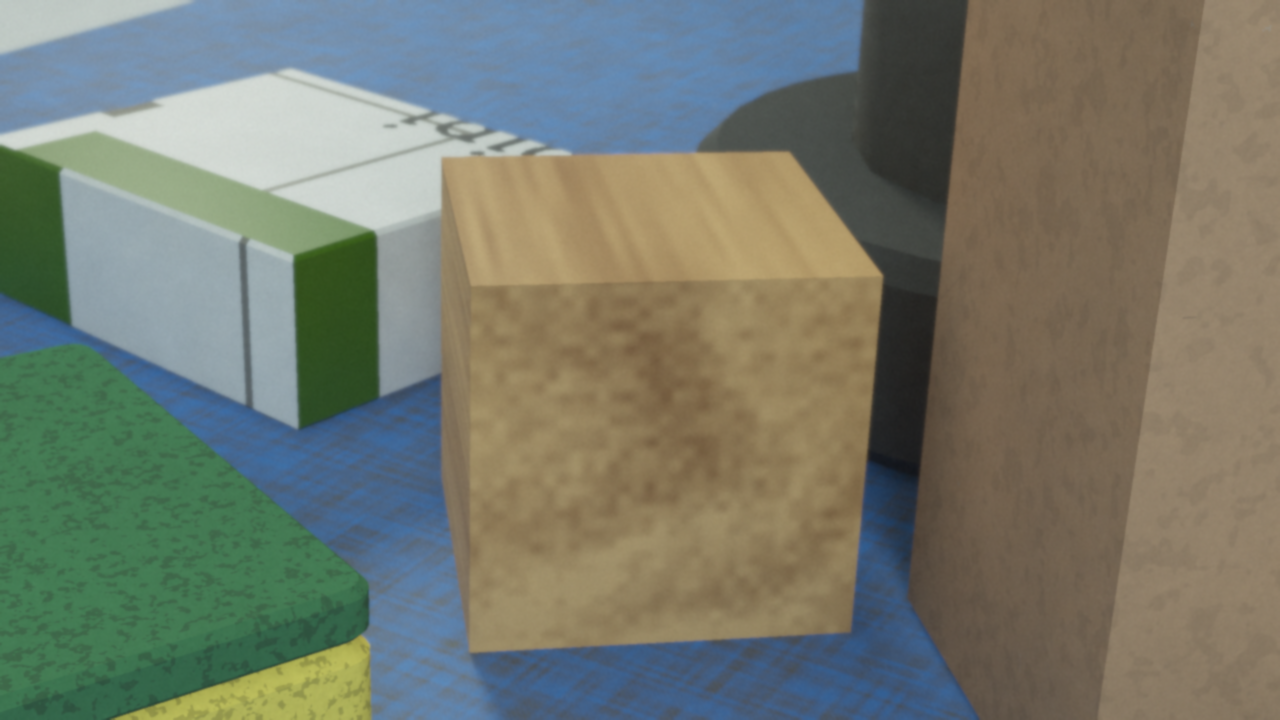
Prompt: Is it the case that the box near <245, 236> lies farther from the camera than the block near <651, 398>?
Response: Yes

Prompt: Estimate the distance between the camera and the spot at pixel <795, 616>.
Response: Around 10.3 in.

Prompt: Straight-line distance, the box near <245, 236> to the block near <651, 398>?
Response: About 3.6 in.

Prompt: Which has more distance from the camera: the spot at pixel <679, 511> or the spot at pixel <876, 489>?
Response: The spot at pixel <876, 489> is deeper.

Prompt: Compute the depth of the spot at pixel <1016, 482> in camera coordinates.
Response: Estimated at 9.0 in.

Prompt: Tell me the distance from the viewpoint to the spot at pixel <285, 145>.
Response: Roughly 13.8 in from the viewpoint.

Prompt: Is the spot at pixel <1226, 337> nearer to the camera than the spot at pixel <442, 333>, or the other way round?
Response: Pretty sure it's the spot at pixel <1226, 337>.

